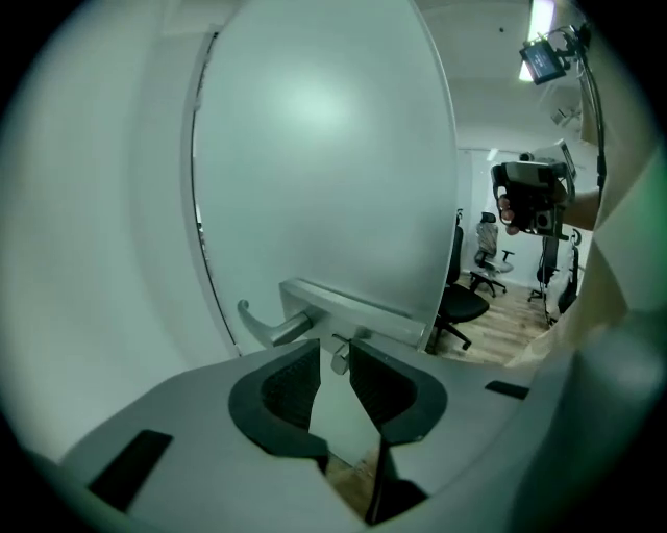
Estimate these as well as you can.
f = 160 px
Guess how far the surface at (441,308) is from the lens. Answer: about 100.8 centimetres
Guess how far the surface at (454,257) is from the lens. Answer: about 119.9 centimetres
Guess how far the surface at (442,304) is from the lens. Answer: about 103.5 centimetres
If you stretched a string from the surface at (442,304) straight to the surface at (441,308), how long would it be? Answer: about 4.5 centimetres
